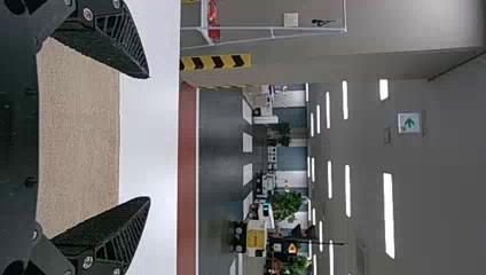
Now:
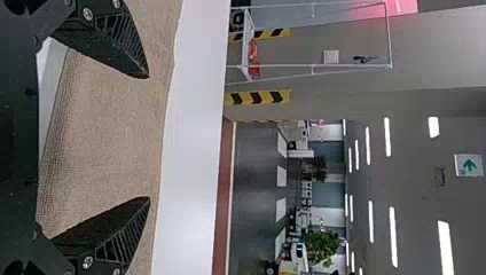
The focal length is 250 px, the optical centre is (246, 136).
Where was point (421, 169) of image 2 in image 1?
[372, 129]
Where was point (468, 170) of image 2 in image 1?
[408, 127]
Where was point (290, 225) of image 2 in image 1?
[257, 188]
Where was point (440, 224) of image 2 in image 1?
[385, 175]
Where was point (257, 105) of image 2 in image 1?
[219, 70]
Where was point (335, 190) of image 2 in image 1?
[298, 154]
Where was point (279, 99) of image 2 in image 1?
[240, 63]
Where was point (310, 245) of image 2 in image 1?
[275, 205]
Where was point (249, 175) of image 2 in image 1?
[214, 143]
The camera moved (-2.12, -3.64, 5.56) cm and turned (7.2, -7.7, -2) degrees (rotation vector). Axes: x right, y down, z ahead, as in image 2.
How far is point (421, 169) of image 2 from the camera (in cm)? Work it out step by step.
Match in image 1: (372, 129)
Lens distortion: small
With the camera's turn undone = (372, 129) rotated by (-7.2, 7.7, 2) degrees = (418, 167)
Disparity in x = 418 - 421 = -3 px, too small to triangulate
Depth by eye ≈ 407.3 cm
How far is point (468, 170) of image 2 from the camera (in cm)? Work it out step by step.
Match in image 1: (408, 127)
Lens distortion: small
With the camera's turn undone = (408, 127) rotated by (-7.2, 7.7, 2) degrees = (461, 166)
Disparity in x = 461 - 468 = -7 px, too small to triangulate
Depth by eye ≈ 249.4 cm
